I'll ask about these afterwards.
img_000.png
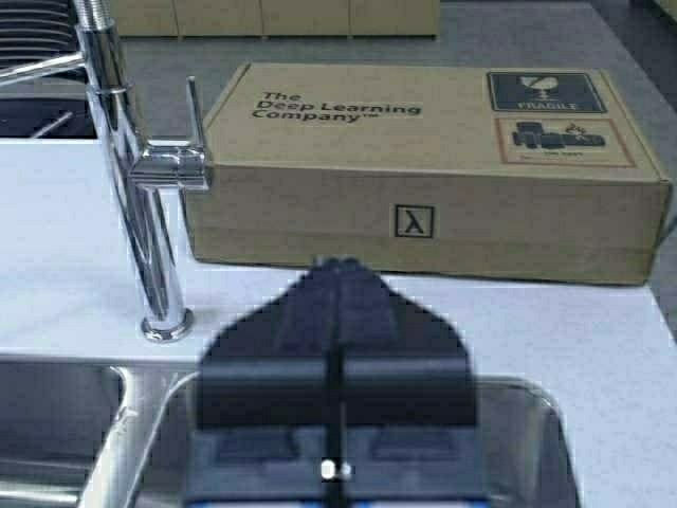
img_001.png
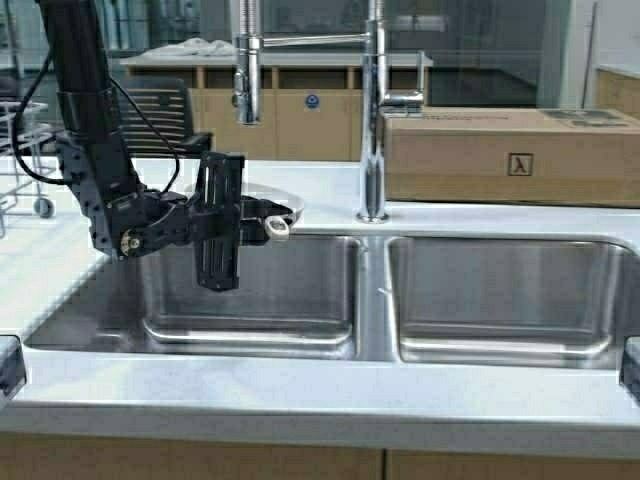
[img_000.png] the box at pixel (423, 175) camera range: 68.6 centimeters
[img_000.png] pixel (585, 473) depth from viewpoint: 53.8 centimeters
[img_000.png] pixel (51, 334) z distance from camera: 68.0 centimeters
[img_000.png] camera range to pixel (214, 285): 74.0 centimeters
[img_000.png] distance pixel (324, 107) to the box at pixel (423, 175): 20.2 centimeters
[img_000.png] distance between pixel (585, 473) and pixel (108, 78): 49.2 centimeters
